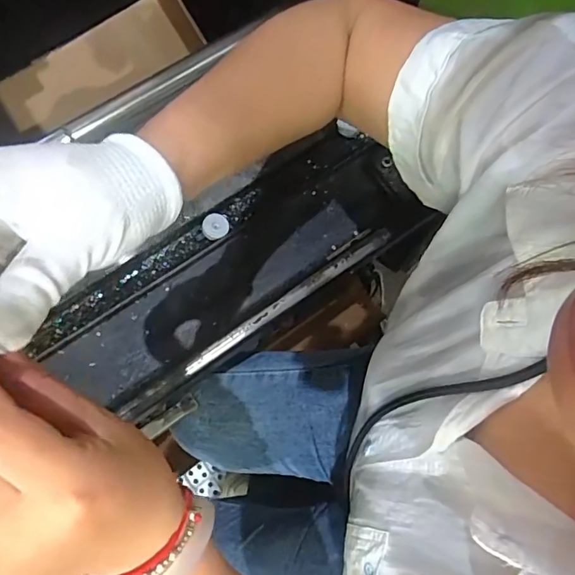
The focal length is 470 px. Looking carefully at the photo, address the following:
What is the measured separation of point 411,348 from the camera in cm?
30.7

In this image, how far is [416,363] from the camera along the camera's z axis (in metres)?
0.297

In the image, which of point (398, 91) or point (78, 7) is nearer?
point (398, 91)

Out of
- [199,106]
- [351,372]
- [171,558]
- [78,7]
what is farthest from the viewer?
[78,7]

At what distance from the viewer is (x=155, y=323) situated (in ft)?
1.714

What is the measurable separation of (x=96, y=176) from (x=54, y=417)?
106 millimetres

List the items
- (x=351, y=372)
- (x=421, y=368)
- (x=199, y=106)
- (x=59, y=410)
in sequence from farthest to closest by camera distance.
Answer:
(x=351, y=372)
(x=421, y=368)
(x=199, y=106)
(x=59, y=410)

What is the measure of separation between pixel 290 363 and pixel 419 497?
0.323 meters

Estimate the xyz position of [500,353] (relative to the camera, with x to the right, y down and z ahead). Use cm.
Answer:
(10.7, 3.3, 23.5)

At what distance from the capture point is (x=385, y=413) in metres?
0.319

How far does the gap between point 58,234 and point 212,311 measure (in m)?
0.340

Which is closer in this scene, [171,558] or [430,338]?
[171,558]

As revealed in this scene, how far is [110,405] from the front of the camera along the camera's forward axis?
50.5 centimetres

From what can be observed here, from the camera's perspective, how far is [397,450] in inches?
11.61

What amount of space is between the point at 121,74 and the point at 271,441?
680 mm

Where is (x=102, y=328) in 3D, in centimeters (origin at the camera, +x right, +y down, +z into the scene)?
(-20.6, 4.6, 52.0)

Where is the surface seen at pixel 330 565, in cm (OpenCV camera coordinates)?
(4.8, 30.6, 51.6)

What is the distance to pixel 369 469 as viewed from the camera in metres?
0.315

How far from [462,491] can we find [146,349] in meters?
0.374

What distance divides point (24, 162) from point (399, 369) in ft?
0.795

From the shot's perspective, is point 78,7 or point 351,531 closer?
point 351,531

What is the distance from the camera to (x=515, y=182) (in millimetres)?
235

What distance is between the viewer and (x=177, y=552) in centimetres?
22.6
